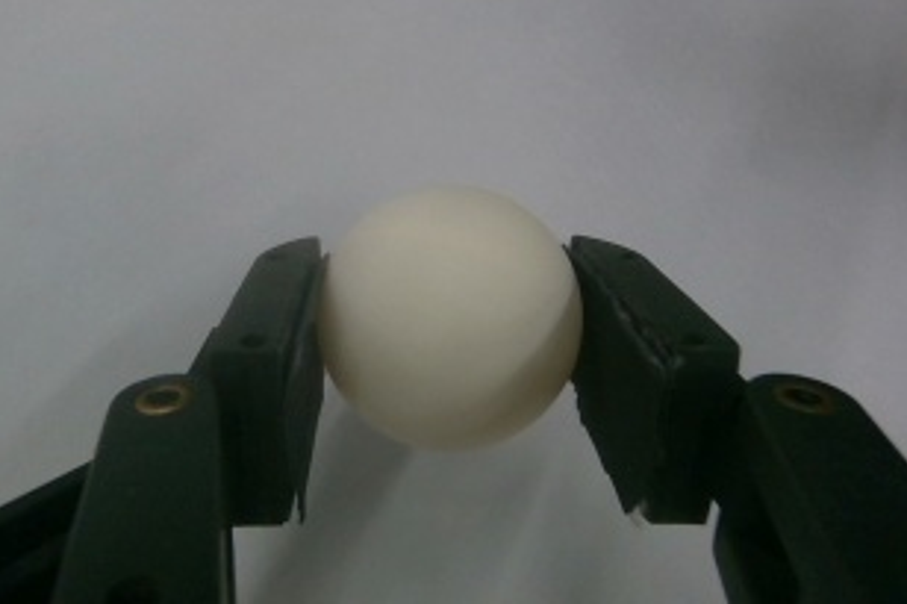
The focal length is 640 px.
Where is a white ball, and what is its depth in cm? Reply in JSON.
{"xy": [449, 316], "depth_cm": 7.4}
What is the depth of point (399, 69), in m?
0.190
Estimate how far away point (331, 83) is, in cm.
18.3
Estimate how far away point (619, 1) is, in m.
0.225
